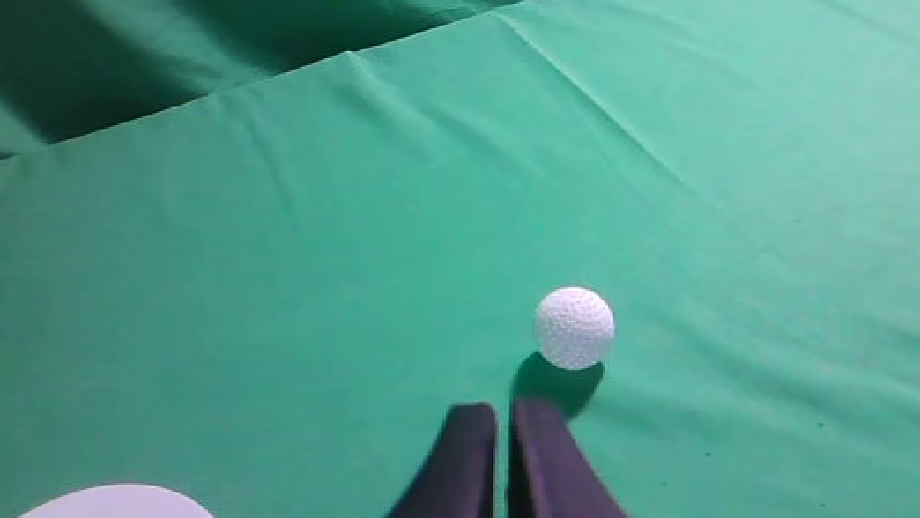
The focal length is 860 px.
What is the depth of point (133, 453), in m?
0.42
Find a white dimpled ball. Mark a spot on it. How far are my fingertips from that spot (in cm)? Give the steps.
Where the fingertips would meet: at (506, 468), depth ≈ 12.0 cm
White dimpled ball: at (573, 314), depth ≈ 40.9 cm
Forward = object depth − fingertip depth = 40.9 − 12.0 = 28.9 cm
Right of the fingertips ≈ 3.7 cm
Down from the fingertips ≈ 0.4 cm
Total distance = √(forward² + right² + down²) = √(28.9² + 3.7² + 0.4²) = 29.1 cm
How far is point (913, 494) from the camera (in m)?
0.36
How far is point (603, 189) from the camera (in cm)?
54.3
